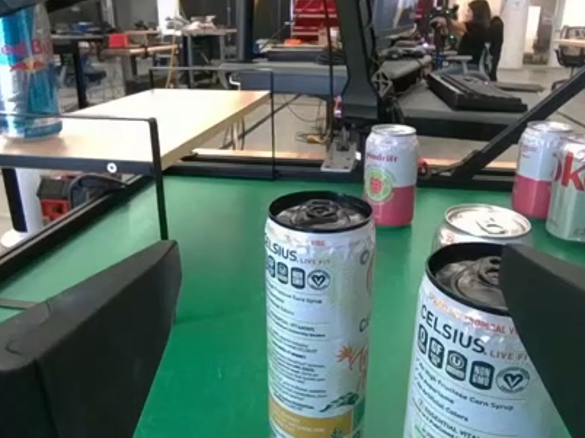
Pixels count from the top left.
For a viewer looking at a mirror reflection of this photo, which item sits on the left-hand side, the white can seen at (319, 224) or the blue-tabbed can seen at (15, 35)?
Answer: The white can
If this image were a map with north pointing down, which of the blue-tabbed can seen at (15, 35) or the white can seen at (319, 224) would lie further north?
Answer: The white can
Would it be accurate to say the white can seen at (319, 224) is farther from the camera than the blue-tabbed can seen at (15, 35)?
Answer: No
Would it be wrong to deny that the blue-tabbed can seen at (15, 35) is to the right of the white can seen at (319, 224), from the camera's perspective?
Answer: No
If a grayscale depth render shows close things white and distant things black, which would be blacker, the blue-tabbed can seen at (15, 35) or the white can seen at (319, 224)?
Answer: The blue-tabbed can
